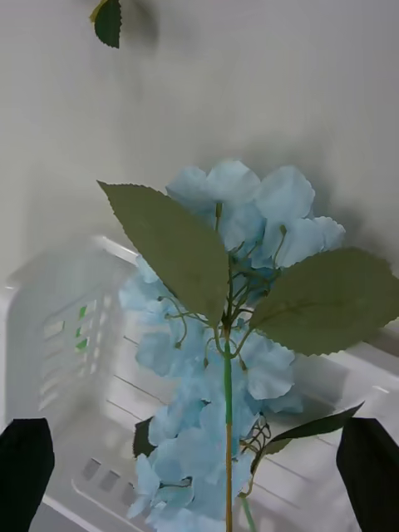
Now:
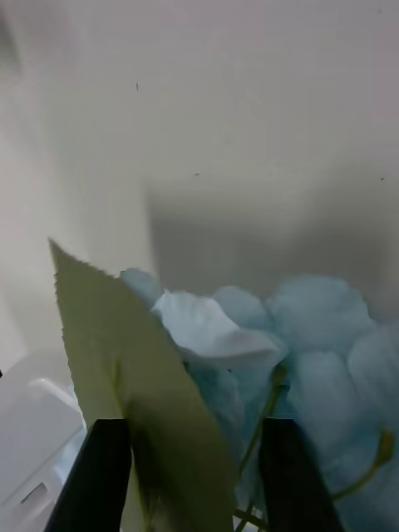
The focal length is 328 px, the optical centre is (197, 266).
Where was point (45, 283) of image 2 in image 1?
[89, 183]
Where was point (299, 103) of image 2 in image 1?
[291, 114]
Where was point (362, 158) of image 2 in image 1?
[307, 139]
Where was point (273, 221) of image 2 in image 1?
[267, 159]
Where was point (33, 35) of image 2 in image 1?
[171, 40]
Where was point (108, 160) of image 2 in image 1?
[189, 113]
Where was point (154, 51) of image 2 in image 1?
[238, 73]
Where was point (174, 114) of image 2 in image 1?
[237, 102]
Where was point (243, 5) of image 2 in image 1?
[281, 73]
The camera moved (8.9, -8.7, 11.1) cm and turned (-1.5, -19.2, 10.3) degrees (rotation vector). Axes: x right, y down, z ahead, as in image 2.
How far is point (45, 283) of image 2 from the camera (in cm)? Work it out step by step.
Match in image 1: (89, 183)
Lens distortion: small
With the camera's turn undone = (89, 183) rotated by (1.5, 19.2, -10.3) degrees = (189, 189)
Disparity in x = 189 - 45 = 144 px
Pixels from centre = 189 - 197 = -8 px
Depth = (focal length * move right - pixels from centre * move ahead) / disparity = (328 * 8.9 - (-8) * 11.1) / 144 = (2919.2 - (-88.8)) / 144 = 3008 / 144 = 20.9 cm
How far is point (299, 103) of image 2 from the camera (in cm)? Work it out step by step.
Match in image 1: (291, 114)
Lens distortion: small
With the camera's turn undone = (291, 114) rotated by (1.5, 19.2, -10.3) degrees = (392, 50)
Disparity in x = 392 - 299 = 93 px
Pixels from centre = 392 - 197 = 195 px
Depth = (focal length * move right - pixels from centre * move ahead) / disparity = (328 * 8.9 - 195 * 11.1) / 93 = (2919.2 - 2164.5) / 93 = 754.7 / 93 = 8.1 cm
